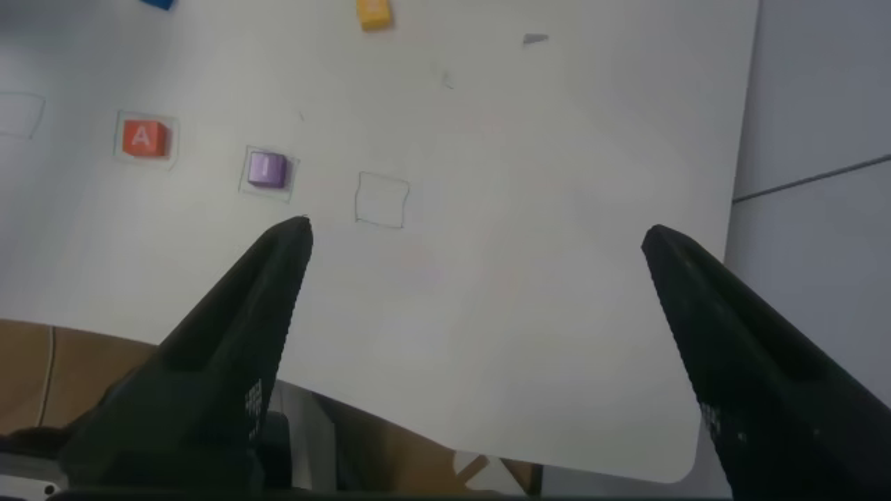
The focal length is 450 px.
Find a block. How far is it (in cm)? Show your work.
Location: (144, 145)
Edge pixels: (144, 120), (144, 156)
Size in pixels = 156 - 120 = 36 px
Actual size ≈ 3.3 cm
Distance from the camera = focal length · actual size / size in pixels = 450 · 3.3 / 36 = 41.2 cm
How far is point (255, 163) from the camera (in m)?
0.419
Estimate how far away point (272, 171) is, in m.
0.419
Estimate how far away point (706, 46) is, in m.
0.491
